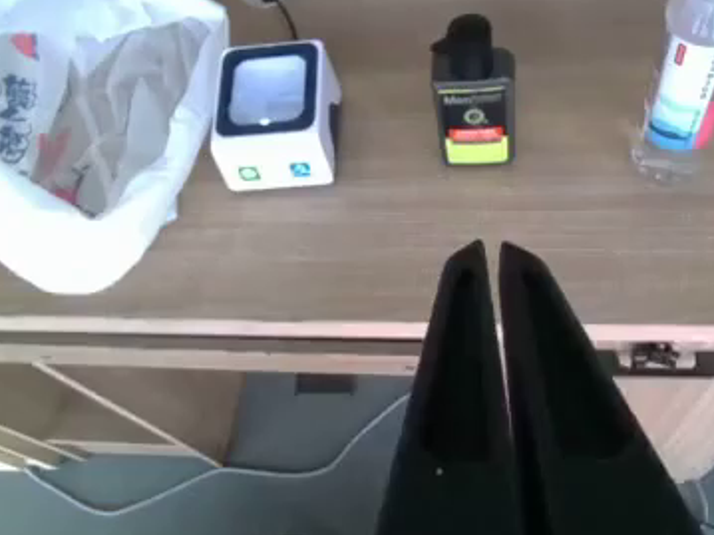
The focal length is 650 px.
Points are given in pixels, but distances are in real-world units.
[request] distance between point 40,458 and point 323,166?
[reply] Roughly 1011 millimeters.
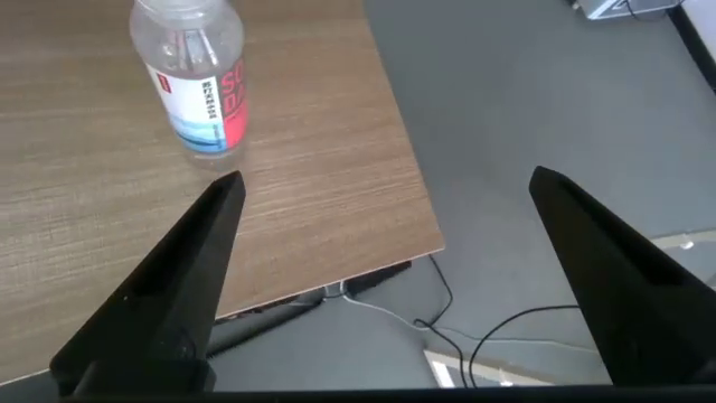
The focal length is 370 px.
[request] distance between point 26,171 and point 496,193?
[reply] Roughly 1316 millimeters.
